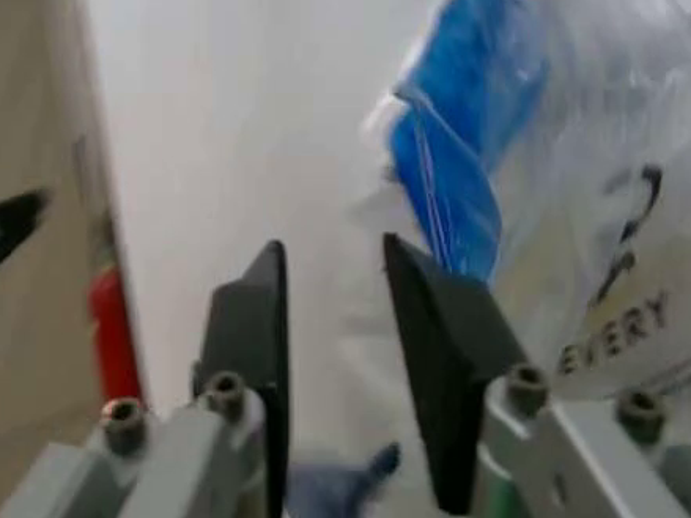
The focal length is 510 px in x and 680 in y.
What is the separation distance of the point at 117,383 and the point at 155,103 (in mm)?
436

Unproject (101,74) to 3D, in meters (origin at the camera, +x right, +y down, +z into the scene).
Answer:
(-0.442, -0.251, 0.886)

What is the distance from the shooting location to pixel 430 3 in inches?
18.56

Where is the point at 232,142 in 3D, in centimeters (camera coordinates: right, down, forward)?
(-15.3, -11.7, 67.8)

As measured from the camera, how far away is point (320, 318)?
2.008 feet

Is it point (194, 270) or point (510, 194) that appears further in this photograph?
point (194, 270)

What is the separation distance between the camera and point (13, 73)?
1962 millimetres

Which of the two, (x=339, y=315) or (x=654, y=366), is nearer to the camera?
(x=654, y=366)

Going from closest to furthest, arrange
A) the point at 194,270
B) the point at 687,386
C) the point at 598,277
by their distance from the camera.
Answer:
the point at 687,386
the point at 598,277
the point at 194,270

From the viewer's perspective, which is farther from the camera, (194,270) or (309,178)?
(194,270)

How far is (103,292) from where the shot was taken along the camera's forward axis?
961 mm

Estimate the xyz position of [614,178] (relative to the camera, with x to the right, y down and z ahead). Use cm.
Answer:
(16.5, -3.7, 33.8)

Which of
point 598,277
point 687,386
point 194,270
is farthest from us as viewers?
point 194,270

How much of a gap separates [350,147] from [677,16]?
30.1 centimetres

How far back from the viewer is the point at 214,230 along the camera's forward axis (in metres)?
0.729

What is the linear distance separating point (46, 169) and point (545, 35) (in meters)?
2.184

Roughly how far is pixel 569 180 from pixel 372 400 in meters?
0.284

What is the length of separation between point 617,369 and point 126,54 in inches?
31.19

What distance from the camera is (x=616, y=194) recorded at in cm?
33.8

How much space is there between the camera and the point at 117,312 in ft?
3.166

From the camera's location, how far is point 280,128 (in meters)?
0.616

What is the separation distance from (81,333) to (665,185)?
2.286m

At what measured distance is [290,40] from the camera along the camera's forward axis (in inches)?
23.06
